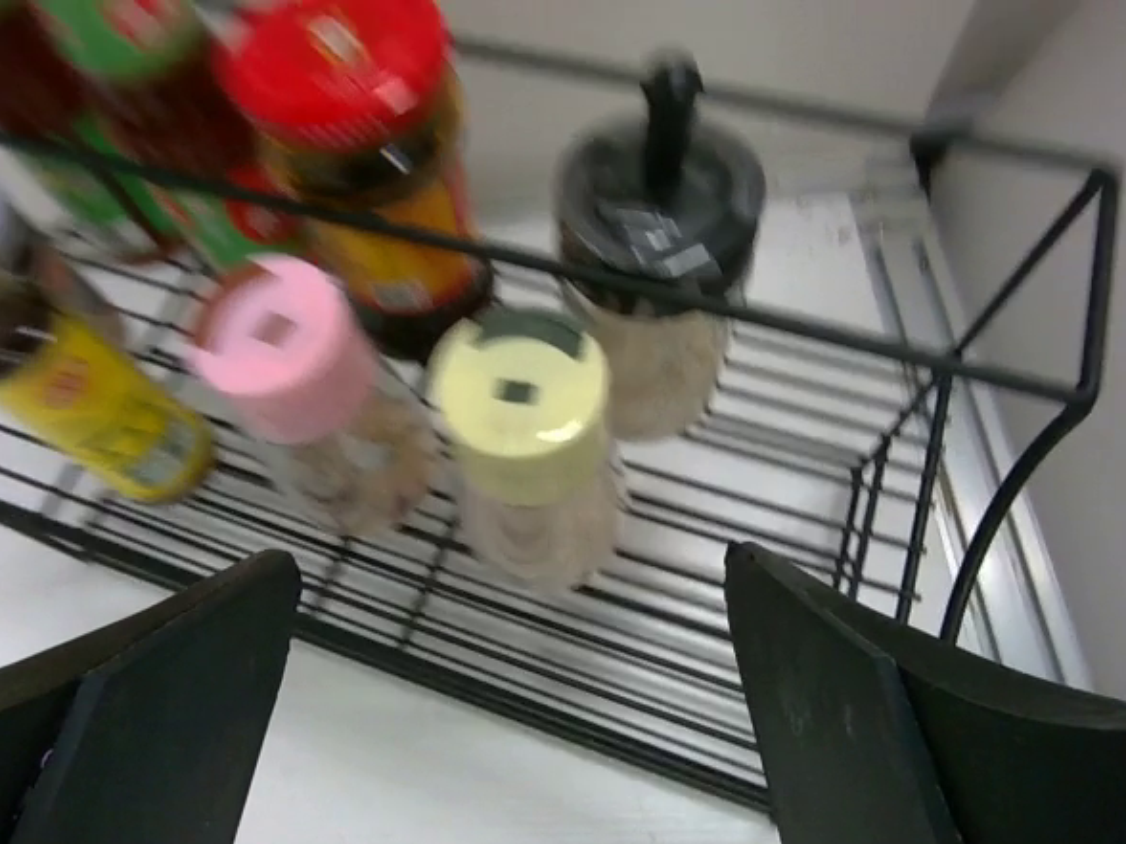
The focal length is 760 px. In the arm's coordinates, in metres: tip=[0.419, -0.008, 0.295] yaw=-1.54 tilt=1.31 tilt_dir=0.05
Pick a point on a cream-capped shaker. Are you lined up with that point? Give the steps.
Cream-capped shaker: at (517, 393)
Going straight down, the gripper lands at: (576, 721)
Offset right in the picture ≈ -0.001 m
Offset up in the picture ≈ 0.054 m
Picture right, in the arm's axes = (cos(yaw), sin(yaw)) = (cos(-1.54), sin(-1.54)) = (0.031, -1.000)
Picture up, in the arm's axes = (-sin(yaw), cos(yaw)) = (1.000, 0.031)
Move = offset right × picture right + offset up × picture up = -0.001 × (0.031, -1.000) + 0.054 × (1.000, 0.031) = (0.054, 0.003) m
Target = tip + move = (0.419, -0.008) + (0.054, 0.003) = (0.473, -0.005) m
Distance to move = √(0.054² + 0.003²) = 0.054 m
Lined up (within 0.02 m)? 0.054 ≥ 0.02, so no
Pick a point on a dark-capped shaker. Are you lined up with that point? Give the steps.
Dark-capped shaker: at (657, 192)
Going straight down, the gripper lands at: (576, 721)
Offset right in the picture ≈ 0.038 m
Offset up in the picture ≈ 0.111 m
Picture right, in the arm's axes = (cos(yaw), sin(yaw)) = (cos(-1.54), sin(-1.54)) = (0.031, -1.000)
Picture up, in the arm's axes = (-sin(yaw), cos(yaw)) = (1.000, 0.031)
Move = offset right × picture right + offset up × picture up = 0.038 × (0.031, -1.000) + 0.111 × (1.000, 0.031) = (0.112, -0.035) m
Target = tip + move = (0.419, -0.008) + (0.112, -0.035) = (0.531, -0.043) m
Distance to move = √(0.112² + (-0.035)²) = 0.117 m
Lined up (within 0.02 m)? 0.117 ≥ 0.02, so no
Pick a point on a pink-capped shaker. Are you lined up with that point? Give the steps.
Pink-capped shaker: at (286, 353)
Going straight down, the gripper lands at: (576, 721)
Offset right in the picture ≈ -0.065 m
Offset up in the picture ≈ 0.069 m
Picture right, in the arm's axes = (cos(yaw), sin(yaw)) = (cos(-1.54), sin(-1.54)) = (0.031, -1.000)
Picture up, in the arm's axes = (-sin(yaw), cos(yaw)) = (1.000, 0.031)
Move = offset right × picture right + offset up × picture up = -0.065 × (0.031, -1.000) + 0.069 × (1.000, 0.031) = (0.067, 0.067) m
Target = tip + move = (0.419, -0.008) + (0.067, 0.067) = (0.486, 0.059) m
Distance to move = √(0.067² + 0.067²) = 0.095 m
Lined up (within 0.02 m)? 0.095 ≥ 0.02, so no
